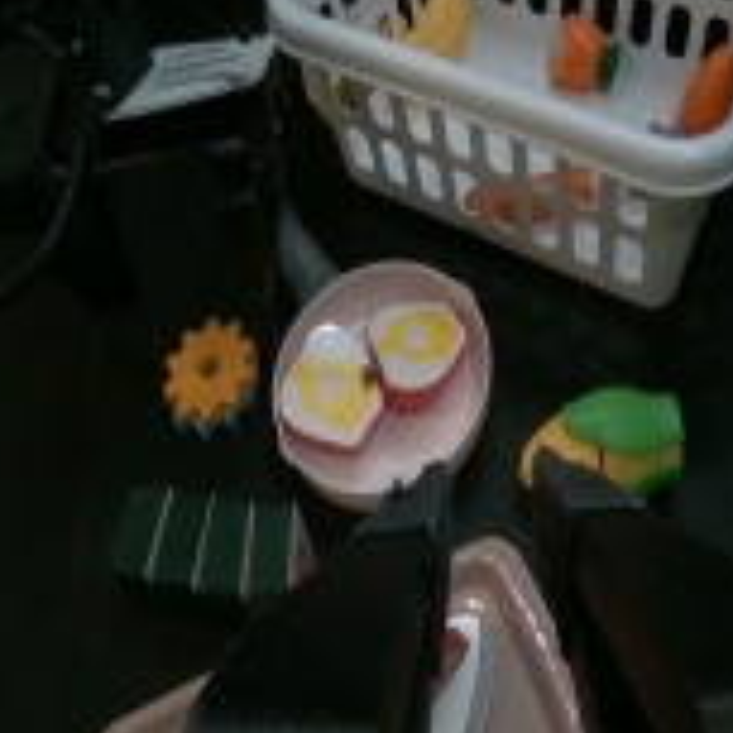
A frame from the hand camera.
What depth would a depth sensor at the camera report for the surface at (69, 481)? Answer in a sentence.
The camera is separated from the surface at (69, 481) by 0.451 metres.
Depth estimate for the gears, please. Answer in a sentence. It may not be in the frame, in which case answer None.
The gears has a depth from the camera of 0.455 metres.
